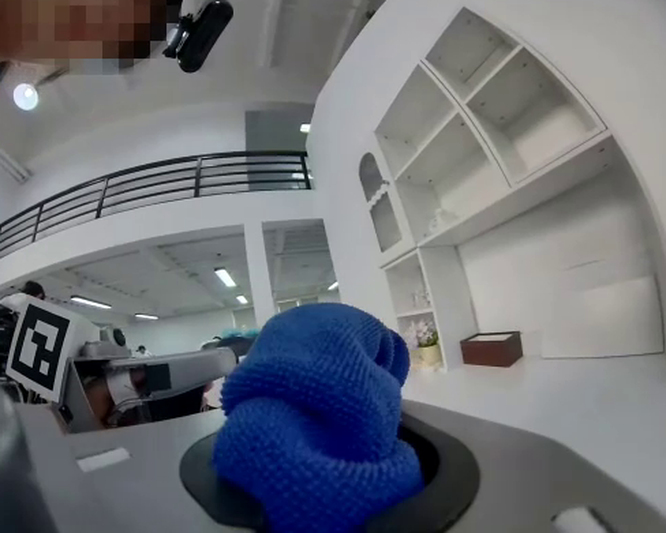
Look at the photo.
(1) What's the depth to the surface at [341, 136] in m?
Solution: 1.84
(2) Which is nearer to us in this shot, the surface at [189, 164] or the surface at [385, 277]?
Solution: surface at [385, 277]
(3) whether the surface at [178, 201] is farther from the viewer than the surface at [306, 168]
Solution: no
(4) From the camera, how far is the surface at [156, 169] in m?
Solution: 2.33
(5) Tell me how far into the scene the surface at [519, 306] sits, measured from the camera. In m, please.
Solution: 0.60
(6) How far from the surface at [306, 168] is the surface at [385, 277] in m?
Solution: 2.59
